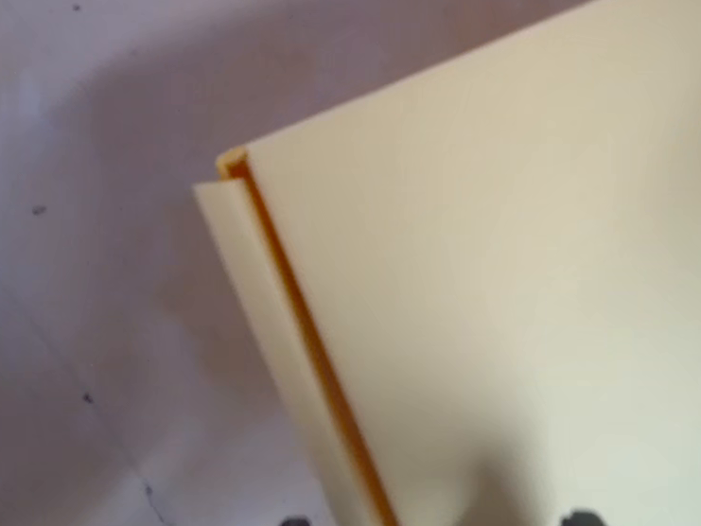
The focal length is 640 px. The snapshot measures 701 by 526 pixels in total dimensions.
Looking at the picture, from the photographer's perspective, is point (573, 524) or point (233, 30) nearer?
point (573, 524)

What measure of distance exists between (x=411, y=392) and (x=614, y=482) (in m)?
0.039

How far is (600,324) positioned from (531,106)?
36mm

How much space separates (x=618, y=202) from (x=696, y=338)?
0.027m

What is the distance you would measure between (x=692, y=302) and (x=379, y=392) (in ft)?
0.186

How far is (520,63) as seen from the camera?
0.321ft

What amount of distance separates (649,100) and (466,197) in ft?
0.120

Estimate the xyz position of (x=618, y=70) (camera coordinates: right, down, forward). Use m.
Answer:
(0.046, -0.031, 0.100)

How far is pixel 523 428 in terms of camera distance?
0.340ft

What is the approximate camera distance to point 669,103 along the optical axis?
102 mm

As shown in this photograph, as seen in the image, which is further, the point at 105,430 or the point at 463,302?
the point at 105,430

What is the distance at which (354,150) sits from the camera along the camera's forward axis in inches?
3.75

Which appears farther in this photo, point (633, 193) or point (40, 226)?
point (40, 226)

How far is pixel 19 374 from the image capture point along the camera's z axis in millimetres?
133

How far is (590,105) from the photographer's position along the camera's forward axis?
0.100 m

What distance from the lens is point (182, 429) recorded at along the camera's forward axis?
138mm

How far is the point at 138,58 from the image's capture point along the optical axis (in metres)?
0.130

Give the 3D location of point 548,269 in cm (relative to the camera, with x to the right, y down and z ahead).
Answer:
(3.3, 0.1, 10.2)

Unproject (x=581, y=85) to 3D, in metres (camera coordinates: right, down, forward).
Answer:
(0.039, -0.028, 0.100)

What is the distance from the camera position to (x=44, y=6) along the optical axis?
12.7 cm
